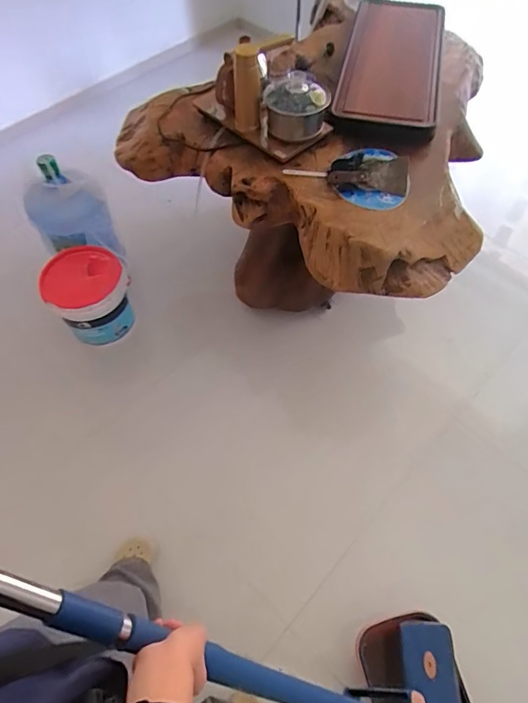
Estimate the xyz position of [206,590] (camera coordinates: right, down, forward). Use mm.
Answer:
(-213, 892, 1709)

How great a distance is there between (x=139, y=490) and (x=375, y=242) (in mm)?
1401

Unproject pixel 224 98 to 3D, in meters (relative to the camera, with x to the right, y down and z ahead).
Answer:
(-0.111, -0.711, 1.287)

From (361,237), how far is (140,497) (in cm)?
139.5

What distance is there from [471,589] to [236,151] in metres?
1.473

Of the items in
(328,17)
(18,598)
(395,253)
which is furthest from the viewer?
(328,17)

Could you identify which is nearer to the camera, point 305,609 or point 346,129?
point 346,129

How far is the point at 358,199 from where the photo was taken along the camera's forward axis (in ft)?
3.797

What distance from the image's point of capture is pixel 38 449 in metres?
2.016

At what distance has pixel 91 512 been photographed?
1.899 metres

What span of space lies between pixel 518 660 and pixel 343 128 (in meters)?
1.534

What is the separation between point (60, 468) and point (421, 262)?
5.452 feet

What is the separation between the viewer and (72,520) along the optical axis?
6.185ft

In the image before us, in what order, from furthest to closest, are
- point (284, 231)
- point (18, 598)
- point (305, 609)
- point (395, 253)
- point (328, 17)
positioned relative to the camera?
point (328, 17), point (305, 609), point (284, 231), point (395, 253), point (18, 598)

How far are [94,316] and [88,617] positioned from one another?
1.178 metres

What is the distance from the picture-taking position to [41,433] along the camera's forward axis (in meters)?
2.044

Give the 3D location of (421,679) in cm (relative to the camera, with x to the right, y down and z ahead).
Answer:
(33.8, 70.5, 98.5)

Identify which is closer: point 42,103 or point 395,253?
point 395,253

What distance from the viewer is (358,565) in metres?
1.585

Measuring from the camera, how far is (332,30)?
160.0cm

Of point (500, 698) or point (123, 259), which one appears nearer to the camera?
point (500, 698)

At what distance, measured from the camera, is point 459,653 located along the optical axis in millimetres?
1335

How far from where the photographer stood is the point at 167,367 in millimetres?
1888
